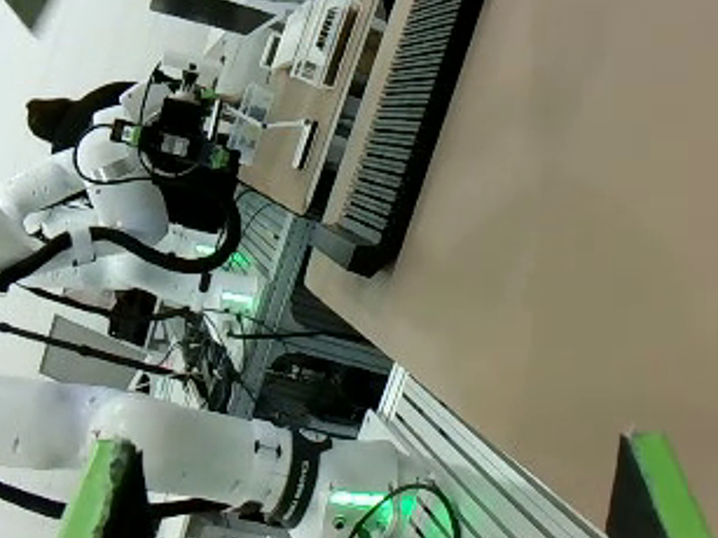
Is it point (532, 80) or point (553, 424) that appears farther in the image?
point (532, 80)

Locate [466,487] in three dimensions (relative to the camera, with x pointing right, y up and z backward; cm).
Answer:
(12.0, -24.6, -91.8)

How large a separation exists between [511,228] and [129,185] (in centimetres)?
57.7

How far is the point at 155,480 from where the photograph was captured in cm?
94.1

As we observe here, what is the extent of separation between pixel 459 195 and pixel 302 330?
139.7 cm

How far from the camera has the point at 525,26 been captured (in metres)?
0.756

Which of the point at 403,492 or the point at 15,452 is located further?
the point at 403,492

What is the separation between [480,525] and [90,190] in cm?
64.6

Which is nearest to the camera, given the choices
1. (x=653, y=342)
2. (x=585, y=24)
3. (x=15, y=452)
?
(x=653, y=342)

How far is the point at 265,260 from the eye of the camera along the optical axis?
2236 mm

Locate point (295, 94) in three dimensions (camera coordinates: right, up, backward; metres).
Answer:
(-0.183, 0.503, -2.393)

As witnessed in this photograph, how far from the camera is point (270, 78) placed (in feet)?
9.250

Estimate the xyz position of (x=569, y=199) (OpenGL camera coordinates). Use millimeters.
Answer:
(156, 50, -608)

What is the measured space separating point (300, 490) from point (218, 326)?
115.1cm

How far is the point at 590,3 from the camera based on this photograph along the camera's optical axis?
0.650 meters

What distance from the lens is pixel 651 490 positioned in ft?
0.386

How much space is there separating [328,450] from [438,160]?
401 millimetres

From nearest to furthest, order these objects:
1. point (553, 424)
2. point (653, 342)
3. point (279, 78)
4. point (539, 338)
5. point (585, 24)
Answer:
point (653, 342)
point (553, 424)
point (539, 338)
point (585, 24)
point (279, 78)

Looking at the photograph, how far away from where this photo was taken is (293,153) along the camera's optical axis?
7.303ft

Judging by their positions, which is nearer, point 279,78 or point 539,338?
point 539,338

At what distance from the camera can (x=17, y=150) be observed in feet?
15.960

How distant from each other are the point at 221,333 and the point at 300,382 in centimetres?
57.5

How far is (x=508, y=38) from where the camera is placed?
78.3 cm
